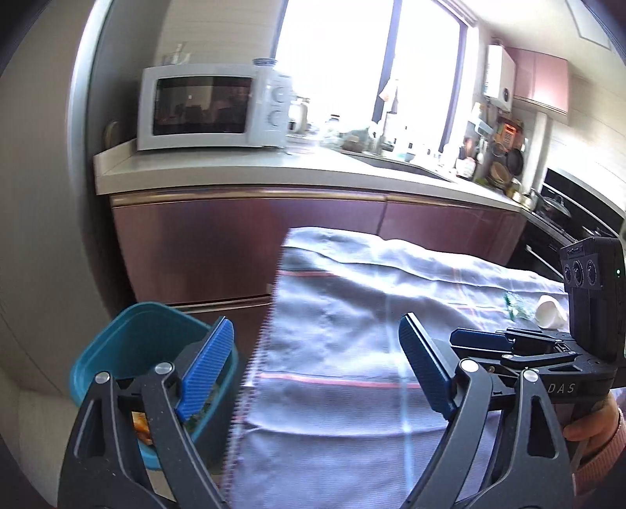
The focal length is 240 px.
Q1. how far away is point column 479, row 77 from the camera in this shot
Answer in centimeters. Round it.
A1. Approx. 116 cm

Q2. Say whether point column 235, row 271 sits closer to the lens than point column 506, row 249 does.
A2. Yes

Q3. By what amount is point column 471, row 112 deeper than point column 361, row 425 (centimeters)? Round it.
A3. Approx. 114 cm

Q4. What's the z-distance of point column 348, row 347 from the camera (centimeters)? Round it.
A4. Approx. 22 cm

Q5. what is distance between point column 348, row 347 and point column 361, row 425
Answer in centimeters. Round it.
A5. Approx. 8 cm

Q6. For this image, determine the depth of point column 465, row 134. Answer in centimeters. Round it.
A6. Approx. 138 cm

